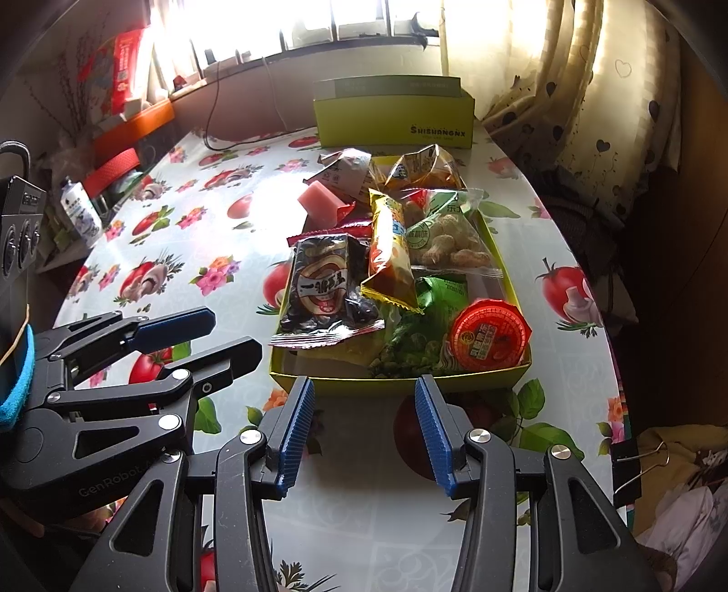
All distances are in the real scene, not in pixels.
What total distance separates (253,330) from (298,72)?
72.3cm

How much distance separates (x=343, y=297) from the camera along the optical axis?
164 millimetres

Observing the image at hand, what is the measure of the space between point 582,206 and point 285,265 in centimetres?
68.5

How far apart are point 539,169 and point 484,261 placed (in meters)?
0.648

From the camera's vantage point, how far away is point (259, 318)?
0.220m

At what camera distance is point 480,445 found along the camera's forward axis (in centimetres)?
7.1

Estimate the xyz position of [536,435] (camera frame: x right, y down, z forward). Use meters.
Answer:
(0.109, 0.079, 0.140)

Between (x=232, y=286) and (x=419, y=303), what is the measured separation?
18.0 centimetres

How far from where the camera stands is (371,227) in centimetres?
18.8

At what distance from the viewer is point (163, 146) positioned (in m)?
0.596

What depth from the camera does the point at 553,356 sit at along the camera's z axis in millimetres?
170

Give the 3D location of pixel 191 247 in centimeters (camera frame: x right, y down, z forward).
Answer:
(-21.7, -7.9, 30.0)

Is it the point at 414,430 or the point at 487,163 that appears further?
the point at 487,163

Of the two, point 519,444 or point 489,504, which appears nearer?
point 489,504

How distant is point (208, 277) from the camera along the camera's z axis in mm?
259

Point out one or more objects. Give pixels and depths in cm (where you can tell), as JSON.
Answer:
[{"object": "dark packet", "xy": [325, 287], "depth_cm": 17.7}, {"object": "clear peanut bag", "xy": [448, 246]}, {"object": "gold packet", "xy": [389, 254], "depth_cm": 15.3}, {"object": "shallow lime-green tray", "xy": [400, 383], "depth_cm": 14.6}, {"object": "taller lime-green box", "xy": [395, 121], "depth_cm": 39.1}, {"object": "bottle", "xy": [79, 209]}]

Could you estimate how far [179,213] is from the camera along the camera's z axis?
369 millimetres
